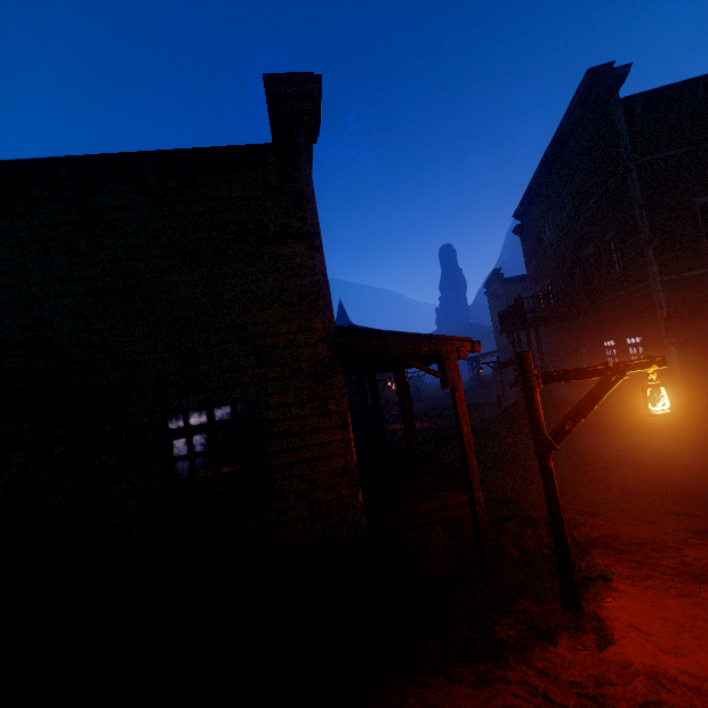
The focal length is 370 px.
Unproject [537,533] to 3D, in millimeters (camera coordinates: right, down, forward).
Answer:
(3116, 3057, 6193)

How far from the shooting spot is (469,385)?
5003 cm

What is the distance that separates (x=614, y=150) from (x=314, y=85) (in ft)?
40.6

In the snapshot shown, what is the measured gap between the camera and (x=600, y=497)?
7977 mm

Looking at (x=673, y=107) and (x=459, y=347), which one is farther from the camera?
(x=673, y=107)

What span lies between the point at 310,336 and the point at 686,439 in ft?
40.4

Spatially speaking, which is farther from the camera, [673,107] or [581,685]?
[673,107]

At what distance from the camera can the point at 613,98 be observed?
1223cm

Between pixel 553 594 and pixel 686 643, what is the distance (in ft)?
4.55

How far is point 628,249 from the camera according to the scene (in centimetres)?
1292

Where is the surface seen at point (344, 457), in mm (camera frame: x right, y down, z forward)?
(-143, 1589, 5611)

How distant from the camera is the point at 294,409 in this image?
5578mm

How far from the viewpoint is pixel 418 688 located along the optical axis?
13.0 feet

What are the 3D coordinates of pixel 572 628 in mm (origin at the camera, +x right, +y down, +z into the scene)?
(2597, 3260, 4331)

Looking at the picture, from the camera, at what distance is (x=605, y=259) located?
14609 mm

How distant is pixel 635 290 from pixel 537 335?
419 cm

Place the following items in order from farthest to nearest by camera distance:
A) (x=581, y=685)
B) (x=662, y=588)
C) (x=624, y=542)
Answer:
(x=624, y=542) > (x=662, y=588) > (x=581, y=685)

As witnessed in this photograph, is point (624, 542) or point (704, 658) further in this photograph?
point (624, 542)

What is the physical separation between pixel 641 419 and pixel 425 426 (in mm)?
10325

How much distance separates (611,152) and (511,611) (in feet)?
49.6

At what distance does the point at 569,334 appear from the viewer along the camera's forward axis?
19846 millimetres

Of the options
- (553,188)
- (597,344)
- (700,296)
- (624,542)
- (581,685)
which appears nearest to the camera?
(581,685)

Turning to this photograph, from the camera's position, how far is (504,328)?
20.3m
